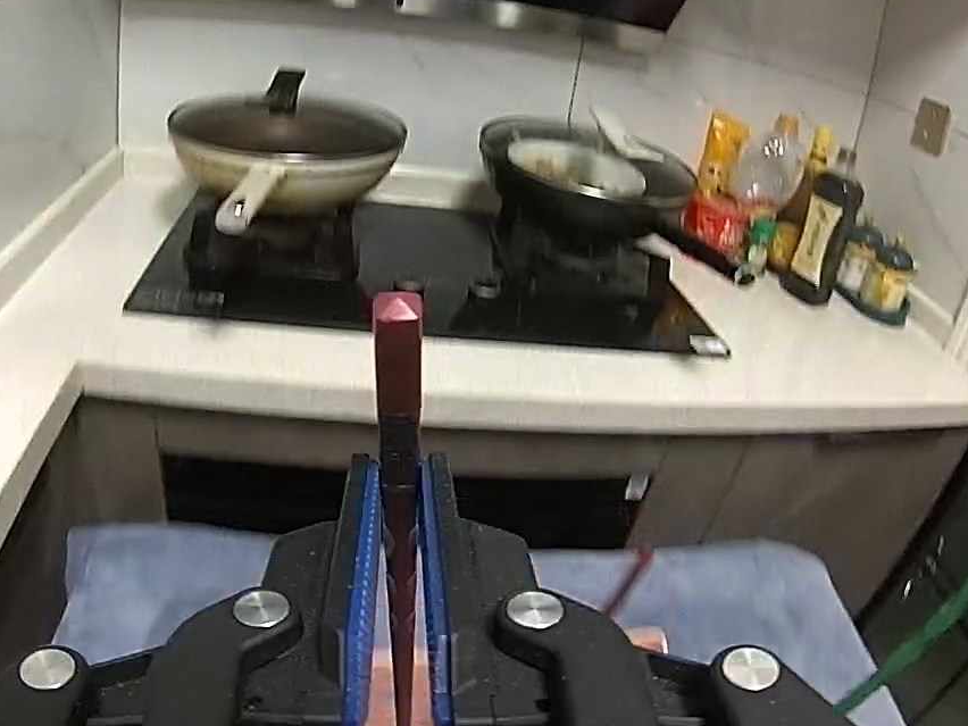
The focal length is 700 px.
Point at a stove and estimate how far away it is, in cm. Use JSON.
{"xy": [532, 305], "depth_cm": 89.4}
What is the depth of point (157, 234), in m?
0.965
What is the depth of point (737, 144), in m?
1.176
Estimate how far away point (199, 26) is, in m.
1.076
